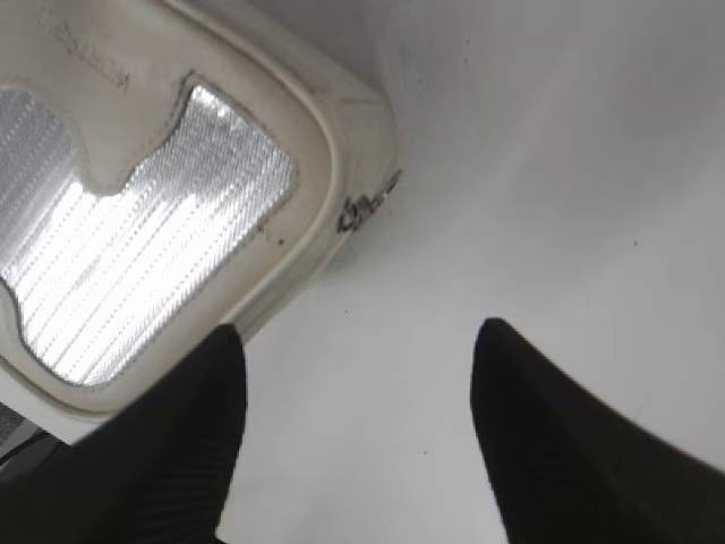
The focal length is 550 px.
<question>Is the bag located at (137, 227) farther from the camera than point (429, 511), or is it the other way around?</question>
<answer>point (429, 511)</answer>
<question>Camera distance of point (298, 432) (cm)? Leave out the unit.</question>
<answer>33.0</answer>
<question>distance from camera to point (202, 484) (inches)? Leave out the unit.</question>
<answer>3.7</answer>
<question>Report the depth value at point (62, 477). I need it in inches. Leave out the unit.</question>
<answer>2.7</answer>
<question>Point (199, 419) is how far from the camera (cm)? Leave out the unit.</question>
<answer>9.1</answer>
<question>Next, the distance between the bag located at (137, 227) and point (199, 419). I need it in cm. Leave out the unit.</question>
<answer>10.1</answer>
